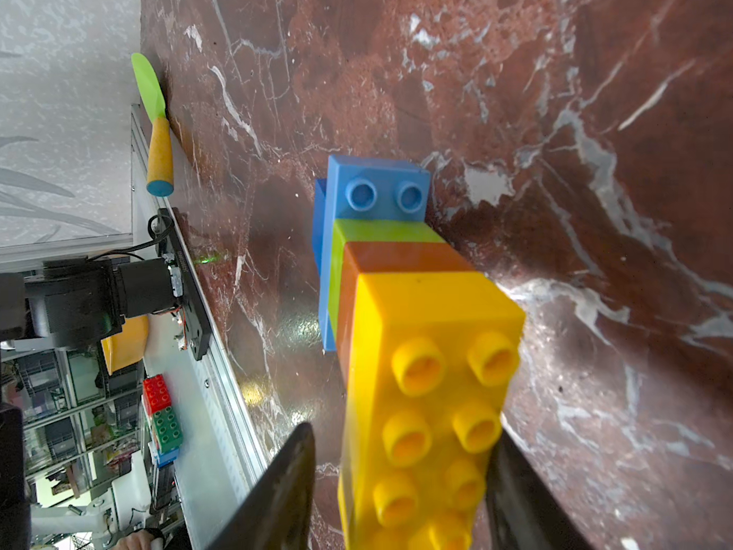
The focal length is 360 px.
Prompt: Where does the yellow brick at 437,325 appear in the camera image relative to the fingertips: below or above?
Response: The yellow brick at 437,325 appears above the fingertips in the camera image.

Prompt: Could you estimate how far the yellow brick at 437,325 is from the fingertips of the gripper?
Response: Close to 4.4 centimetres.

